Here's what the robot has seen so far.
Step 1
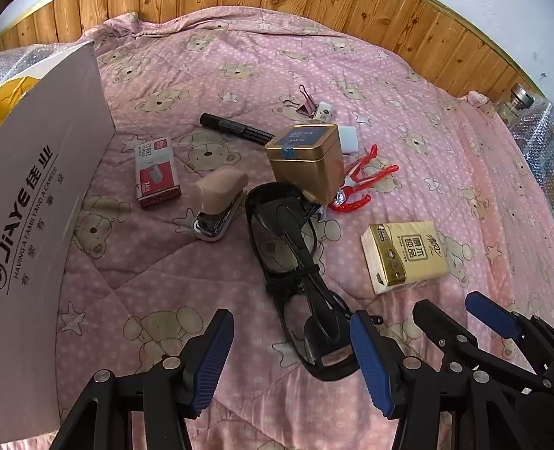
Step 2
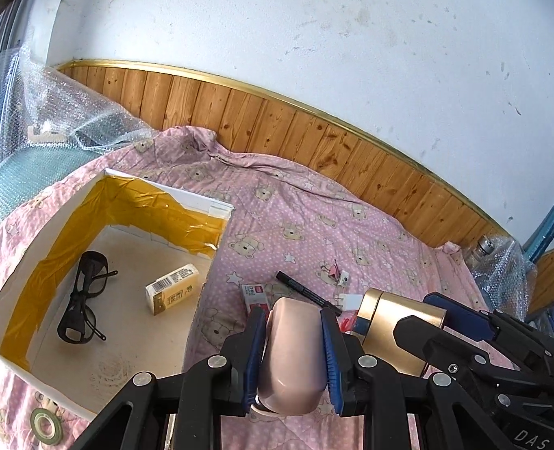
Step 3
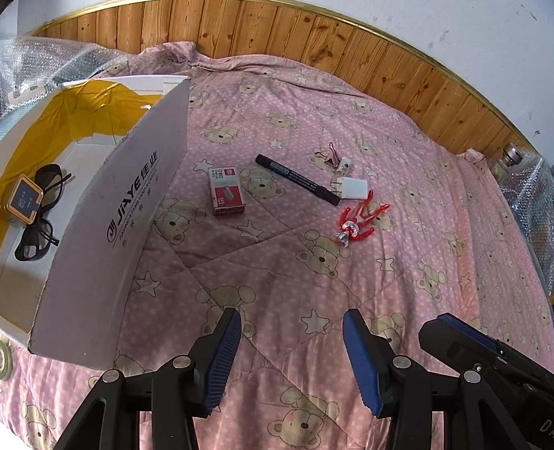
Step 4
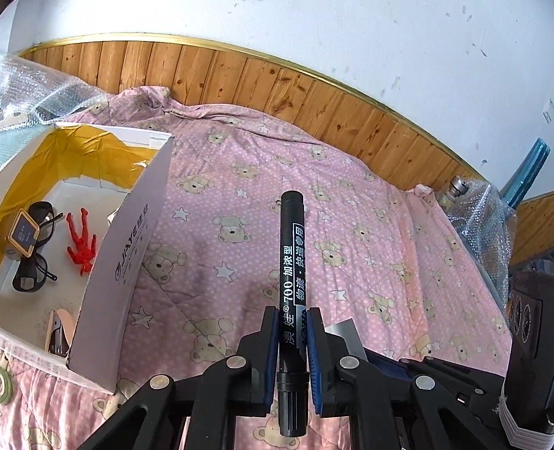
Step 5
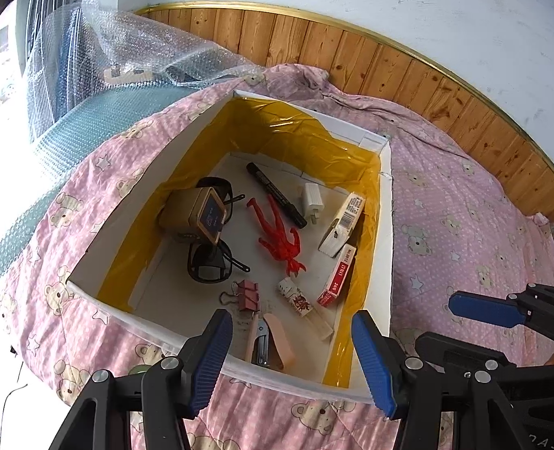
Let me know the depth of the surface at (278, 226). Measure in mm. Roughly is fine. It's 317 mm away.
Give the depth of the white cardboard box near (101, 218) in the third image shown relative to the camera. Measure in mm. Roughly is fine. It's about 148 mm away.
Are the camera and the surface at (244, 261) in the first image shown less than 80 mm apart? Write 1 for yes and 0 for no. 0
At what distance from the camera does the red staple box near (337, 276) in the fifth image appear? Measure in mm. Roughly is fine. 258 mm from the camera.
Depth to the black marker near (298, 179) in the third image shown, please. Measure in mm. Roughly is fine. I'd say 347 mm.
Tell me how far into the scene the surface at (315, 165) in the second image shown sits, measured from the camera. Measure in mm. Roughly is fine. That's 691 mm.
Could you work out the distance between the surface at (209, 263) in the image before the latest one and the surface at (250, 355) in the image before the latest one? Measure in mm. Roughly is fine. I get 263 mm.
